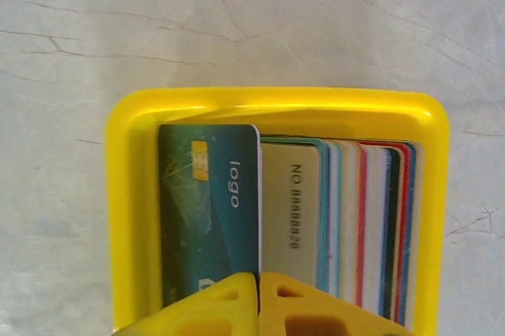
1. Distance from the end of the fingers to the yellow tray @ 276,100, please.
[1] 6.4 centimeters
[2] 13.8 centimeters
[1] 6.4 centimeters
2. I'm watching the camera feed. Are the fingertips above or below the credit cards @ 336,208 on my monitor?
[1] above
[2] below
[2] below
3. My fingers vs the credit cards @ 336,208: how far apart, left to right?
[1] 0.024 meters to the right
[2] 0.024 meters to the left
[1] 0.024 meters to the right
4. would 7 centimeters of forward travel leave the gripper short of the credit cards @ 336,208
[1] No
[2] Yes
[1] No
